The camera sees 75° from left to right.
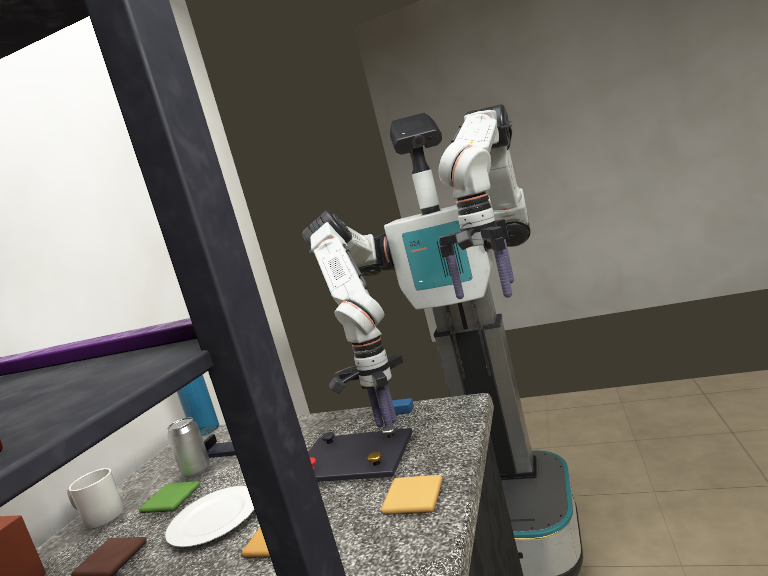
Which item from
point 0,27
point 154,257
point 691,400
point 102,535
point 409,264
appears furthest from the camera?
point 691,400

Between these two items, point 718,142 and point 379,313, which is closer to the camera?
point 379,313

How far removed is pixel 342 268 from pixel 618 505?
5.359 ft

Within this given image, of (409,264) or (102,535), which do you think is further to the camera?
(409,264)

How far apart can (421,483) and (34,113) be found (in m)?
1.225

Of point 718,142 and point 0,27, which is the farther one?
point 718,142

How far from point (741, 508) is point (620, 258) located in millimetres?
2584

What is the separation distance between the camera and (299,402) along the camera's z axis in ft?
6.886

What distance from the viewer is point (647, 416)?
2.582 meters

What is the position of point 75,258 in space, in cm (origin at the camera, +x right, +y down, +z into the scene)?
(-75.9, -7.3, 123.8)

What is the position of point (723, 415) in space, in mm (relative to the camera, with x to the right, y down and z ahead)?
(1634, 613, 2422)

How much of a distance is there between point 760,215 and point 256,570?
14.357 feet

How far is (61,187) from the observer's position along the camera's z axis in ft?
4.064

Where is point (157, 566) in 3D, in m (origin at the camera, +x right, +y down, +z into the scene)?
(-0.374, 0.460, 0.832)

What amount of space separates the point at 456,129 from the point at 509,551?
3665 millimetres

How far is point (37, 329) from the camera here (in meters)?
1.115

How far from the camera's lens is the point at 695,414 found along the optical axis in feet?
8.170

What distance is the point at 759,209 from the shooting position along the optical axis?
376.9 cm

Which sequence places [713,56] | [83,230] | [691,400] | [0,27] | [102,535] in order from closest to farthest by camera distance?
[0,27], [102,535], [83,230], [691,400], [713,56]

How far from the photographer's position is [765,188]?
146.74 inches

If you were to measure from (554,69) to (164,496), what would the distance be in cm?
400.0

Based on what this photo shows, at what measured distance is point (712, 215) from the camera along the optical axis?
3.862 metres

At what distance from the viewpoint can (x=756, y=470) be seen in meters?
2.006
